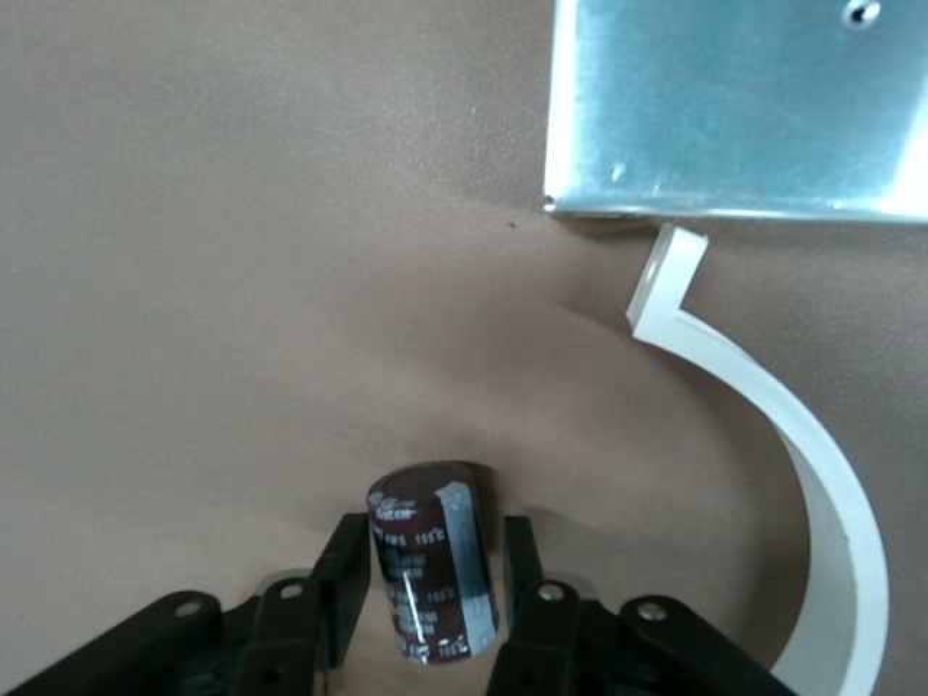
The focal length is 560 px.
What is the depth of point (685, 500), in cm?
15.5
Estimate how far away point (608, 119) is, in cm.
10.5
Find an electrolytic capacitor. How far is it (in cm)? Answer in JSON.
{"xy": [424, 508], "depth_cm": 14.2}
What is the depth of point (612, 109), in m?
0.104
